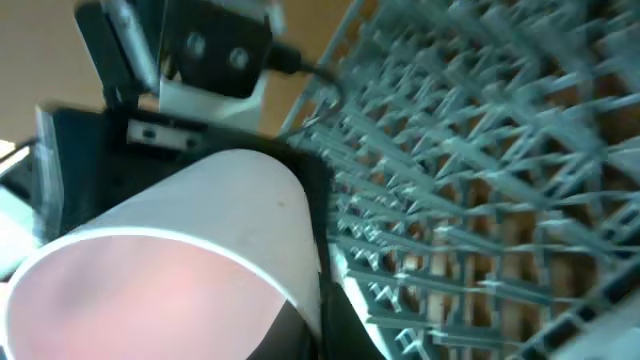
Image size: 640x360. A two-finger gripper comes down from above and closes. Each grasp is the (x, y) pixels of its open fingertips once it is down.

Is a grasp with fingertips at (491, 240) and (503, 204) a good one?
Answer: No

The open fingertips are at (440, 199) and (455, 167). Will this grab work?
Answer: No

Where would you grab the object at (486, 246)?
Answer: [[457, 251], [480, 222]]

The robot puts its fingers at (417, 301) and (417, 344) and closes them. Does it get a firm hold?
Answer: No

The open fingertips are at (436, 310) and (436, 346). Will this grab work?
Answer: No

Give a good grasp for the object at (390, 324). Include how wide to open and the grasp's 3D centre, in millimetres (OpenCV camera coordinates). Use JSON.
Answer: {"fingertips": [[386, 295], [405, 348]], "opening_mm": 55, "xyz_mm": [79, 144, 328]}

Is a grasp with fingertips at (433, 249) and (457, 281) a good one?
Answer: No

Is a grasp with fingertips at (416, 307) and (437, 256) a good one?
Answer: Yes

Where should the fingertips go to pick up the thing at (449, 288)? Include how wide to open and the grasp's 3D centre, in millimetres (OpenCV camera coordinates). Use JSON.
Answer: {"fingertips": [[417, 265], [438, 298]], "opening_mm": 35, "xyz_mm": [98, 91, 287]}

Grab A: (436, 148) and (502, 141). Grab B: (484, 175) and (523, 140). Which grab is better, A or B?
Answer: A

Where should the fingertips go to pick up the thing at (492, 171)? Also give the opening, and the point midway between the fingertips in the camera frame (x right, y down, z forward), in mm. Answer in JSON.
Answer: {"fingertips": [[463, 175], [493, 138]], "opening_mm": 46, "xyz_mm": [163, -22, 328]}

